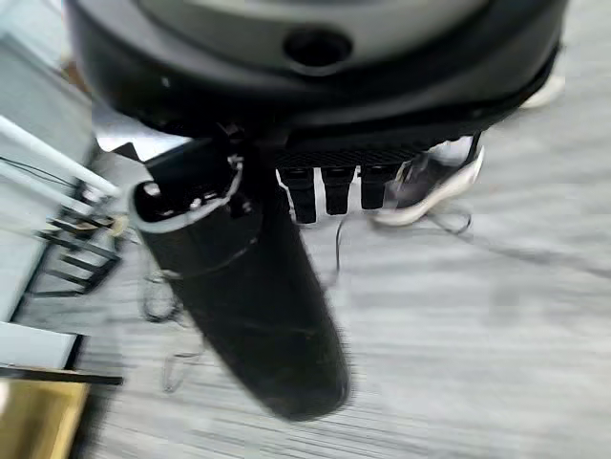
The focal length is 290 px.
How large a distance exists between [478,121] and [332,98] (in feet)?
0.093

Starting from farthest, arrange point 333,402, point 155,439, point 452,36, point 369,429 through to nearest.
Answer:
point 155,439 > point 369,429 > point 333,402 > point 452,36

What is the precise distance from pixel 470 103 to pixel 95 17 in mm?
58

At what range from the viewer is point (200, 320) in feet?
0.227

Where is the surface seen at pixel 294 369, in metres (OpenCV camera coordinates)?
(-0.003, 0.039, 0.086)

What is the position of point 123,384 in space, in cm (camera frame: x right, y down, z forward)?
(-57.9, 47.3, 93.5)

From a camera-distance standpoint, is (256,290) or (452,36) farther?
(256,290)

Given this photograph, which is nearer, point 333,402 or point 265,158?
point 265,158

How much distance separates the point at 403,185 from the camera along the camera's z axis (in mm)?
713

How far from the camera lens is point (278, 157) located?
0.200 feet

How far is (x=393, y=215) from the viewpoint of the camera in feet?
2.299

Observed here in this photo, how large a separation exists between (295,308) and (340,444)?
2.103 ft

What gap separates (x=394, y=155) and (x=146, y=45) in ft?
0.159

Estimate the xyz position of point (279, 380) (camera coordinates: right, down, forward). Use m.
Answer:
(-0.007, 0.041, 0.084)

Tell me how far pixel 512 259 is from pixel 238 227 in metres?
0.657

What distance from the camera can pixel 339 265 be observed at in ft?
2.418

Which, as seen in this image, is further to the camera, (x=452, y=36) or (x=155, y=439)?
(x=155, y=439)

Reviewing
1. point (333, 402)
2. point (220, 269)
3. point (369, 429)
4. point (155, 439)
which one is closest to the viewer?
point (220, 269)

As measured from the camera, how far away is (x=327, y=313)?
91mm

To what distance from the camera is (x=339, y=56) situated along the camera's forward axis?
0.140 ft

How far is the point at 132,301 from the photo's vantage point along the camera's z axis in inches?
42.12

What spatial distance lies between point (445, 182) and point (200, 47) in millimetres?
717

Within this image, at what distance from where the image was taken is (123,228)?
123.5 cm
